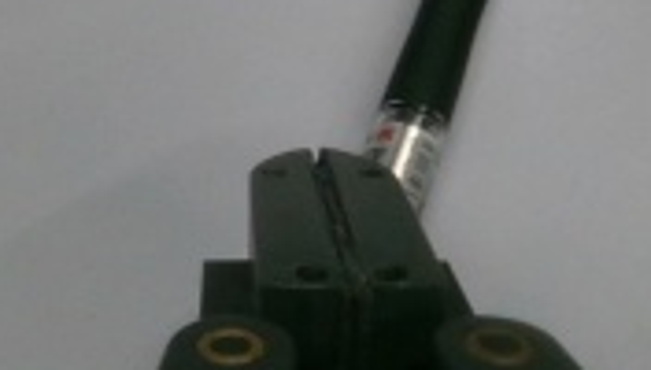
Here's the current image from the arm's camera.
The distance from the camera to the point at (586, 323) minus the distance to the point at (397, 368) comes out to 5 centimetres.
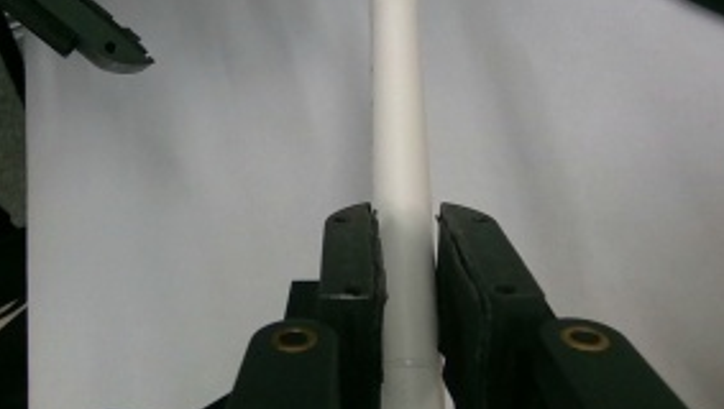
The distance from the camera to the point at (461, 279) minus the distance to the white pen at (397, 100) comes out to -3 centimetres.
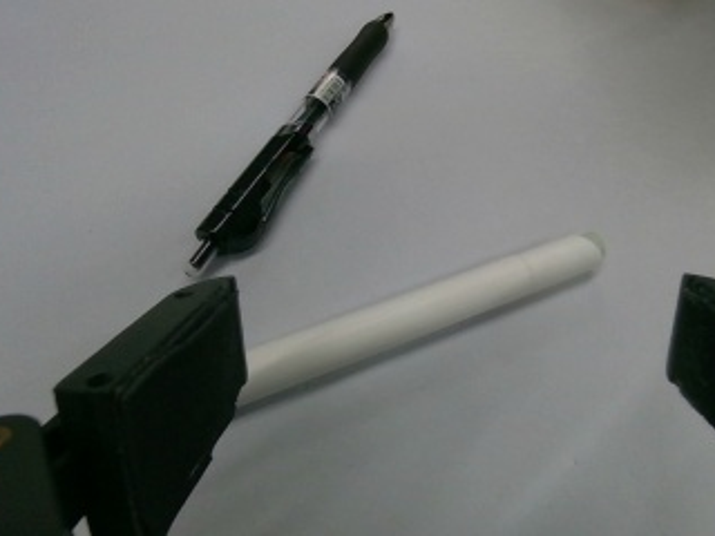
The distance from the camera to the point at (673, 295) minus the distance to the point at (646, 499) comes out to 3 centimetres.
